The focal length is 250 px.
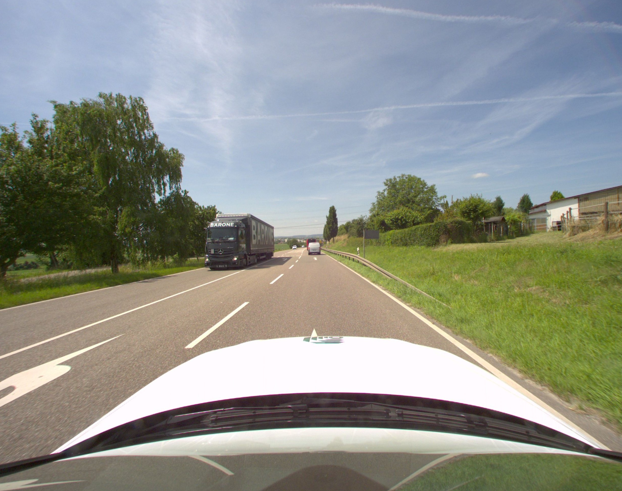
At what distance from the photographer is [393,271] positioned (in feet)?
37.2

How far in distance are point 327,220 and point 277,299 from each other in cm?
6288

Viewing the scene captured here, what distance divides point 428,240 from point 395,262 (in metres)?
3.47

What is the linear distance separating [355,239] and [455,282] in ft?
118

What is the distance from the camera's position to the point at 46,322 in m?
5.54

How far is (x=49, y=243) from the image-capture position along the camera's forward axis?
46.3 ft

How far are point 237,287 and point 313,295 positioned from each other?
3269 mm

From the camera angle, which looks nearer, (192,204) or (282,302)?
(282,302)

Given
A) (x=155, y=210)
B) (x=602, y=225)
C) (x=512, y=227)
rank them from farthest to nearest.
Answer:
(x=512, y=227), (x=155, y=210), (x=602, y=225)

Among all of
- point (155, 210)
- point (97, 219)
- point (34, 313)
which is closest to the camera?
point (34, 313)

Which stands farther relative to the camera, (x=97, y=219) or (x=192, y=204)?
(x=192, y=204)

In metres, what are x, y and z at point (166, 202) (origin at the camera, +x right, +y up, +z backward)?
(-12.71, 3.76, -22.22)

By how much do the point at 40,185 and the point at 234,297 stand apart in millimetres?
10643

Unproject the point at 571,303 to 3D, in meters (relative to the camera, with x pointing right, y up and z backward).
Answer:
(4.59, -1.00, -4.16)

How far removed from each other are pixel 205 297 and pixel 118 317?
7.12 feet

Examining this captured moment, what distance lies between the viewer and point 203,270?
17326mm

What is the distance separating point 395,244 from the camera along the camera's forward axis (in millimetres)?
21902

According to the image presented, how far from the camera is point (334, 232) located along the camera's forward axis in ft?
225

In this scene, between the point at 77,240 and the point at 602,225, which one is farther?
the point at 77,240

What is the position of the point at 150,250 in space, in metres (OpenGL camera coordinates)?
(-12.15, -0.36, -19.18)

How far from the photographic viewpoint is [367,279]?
10.1m

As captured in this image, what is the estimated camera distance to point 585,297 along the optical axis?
421 centimetres

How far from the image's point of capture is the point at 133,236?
18.4 m
